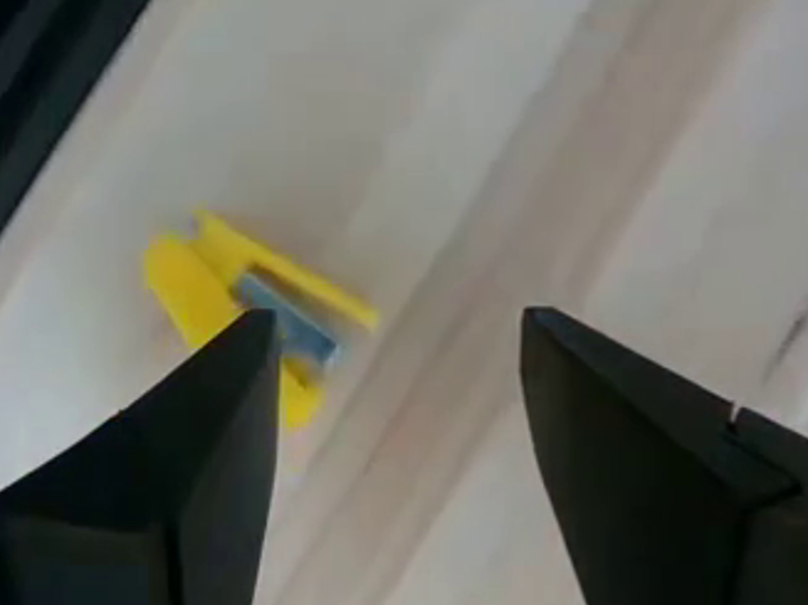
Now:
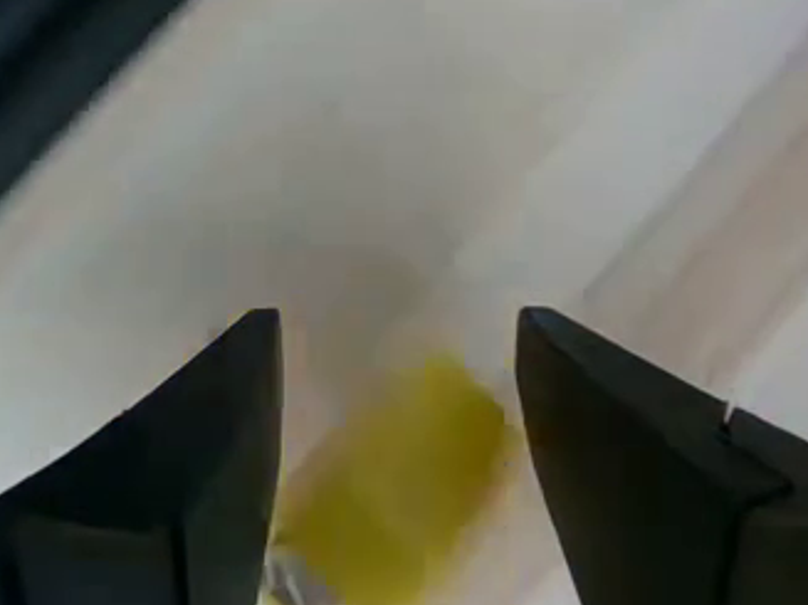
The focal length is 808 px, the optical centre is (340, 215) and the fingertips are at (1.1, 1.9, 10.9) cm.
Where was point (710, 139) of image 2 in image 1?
[533, 94]
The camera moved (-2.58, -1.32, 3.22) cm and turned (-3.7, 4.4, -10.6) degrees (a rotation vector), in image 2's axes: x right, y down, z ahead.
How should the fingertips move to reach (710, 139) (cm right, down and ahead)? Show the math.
Same point in image 1: (533, 94)
Lens distortion: small
Without the rotation = (533, 94) rotated by (3.7, -4.4, 10.6) degrees = (494, 75)
Parallax in x = 494 − 710 = -216 px
Pixels from centre = 494 − 340 = 154 px
Depth = (focal length × move right − pixels from centre × move ahead) ÷ parallax = (808 × (-2.58) − 154 × 3.22) ÷ (-216) = (-2084.64 − 495.88) ÷ (-216) = -2580.52 ÷ (-216) = 11.9 cm
Right of the camera = (x − centre x) × depth ÷ focal length = (710 − 340) × 11.9 ÷ 808 = 5.4 cm
Down from the camera = (y − centre y) × depth ÷ focal length = (139 − 215) × 11.9 ÷ 808 = -1.1 cm
Offset = (right, down, depth) − fingertips = (5.4, -1.1, 11.9) − (1.1, 1.9, 10.9) = (4.3, -3.0, 1.0) cm
If I closed now, would that point be between the fingertips? no
